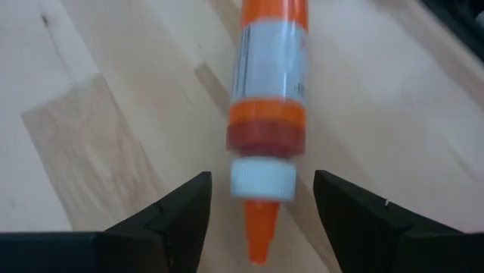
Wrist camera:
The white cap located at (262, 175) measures 1.6 centimeters across.
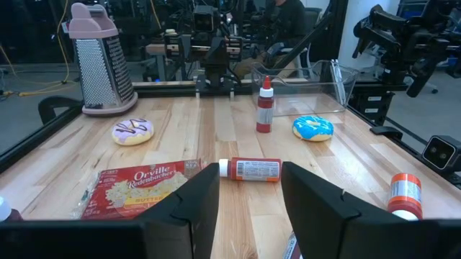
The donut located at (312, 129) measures 7.9 centimeters across.
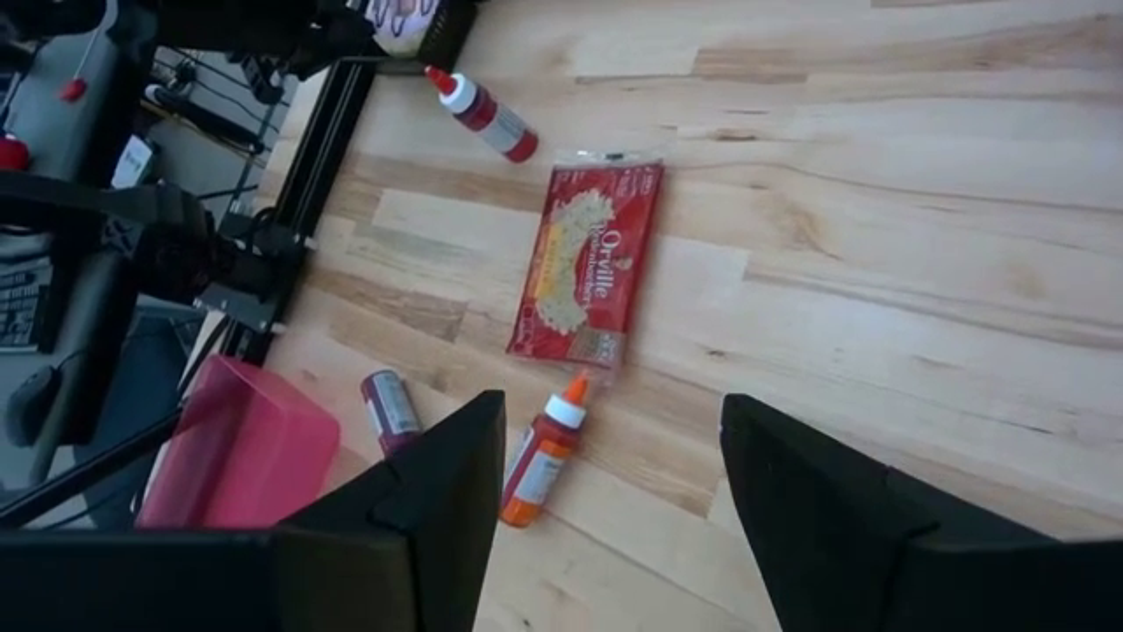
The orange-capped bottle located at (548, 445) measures 3.2 centimeters across.
